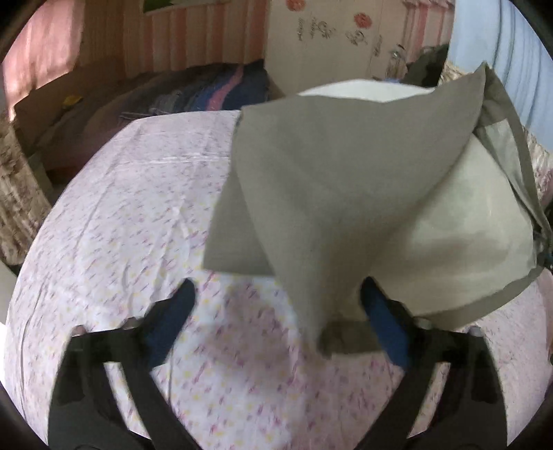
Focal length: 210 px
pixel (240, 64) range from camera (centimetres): 211.2
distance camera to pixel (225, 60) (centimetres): 222.4
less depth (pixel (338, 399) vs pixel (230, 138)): pixel (338, 399)
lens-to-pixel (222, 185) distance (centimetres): 22.3
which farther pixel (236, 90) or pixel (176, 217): pixel (236, 90)
